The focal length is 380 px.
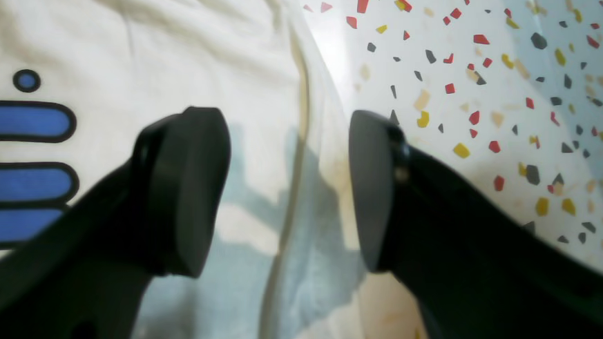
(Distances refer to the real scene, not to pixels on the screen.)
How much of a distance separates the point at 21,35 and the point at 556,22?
1.293 feet

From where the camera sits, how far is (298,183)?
8.40 inches

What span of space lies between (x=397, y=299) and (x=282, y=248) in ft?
0.244

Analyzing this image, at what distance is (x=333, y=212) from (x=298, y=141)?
0.045 meters

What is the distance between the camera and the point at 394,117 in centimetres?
24.8

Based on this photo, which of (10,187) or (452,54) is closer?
(10,187)

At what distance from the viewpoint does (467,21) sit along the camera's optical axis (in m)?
0.293

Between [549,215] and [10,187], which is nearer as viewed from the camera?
[10,187]

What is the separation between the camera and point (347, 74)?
24.1 centimetres

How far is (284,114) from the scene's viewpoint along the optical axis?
0.715ft

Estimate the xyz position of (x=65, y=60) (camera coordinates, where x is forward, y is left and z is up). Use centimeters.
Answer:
(17.8, 11.8, 5.4)

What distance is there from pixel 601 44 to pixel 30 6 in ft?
1.435

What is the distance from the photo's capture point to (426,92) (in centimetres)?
26.3

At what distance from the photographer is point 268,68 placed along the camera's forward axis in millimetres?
220

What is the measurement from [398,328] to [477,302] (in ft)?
0.549

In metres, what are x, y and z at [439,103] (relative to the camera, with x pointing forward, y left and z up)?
(0.266, -0.095, 0.046)

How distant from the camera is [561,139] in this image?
0.302 metres

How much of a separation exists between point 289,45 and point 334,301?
149 millimetres

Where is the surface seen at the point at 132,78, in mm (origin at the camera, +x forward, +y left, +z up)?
(189, 88, 47)

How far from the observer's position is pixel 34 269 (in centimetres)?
5.7
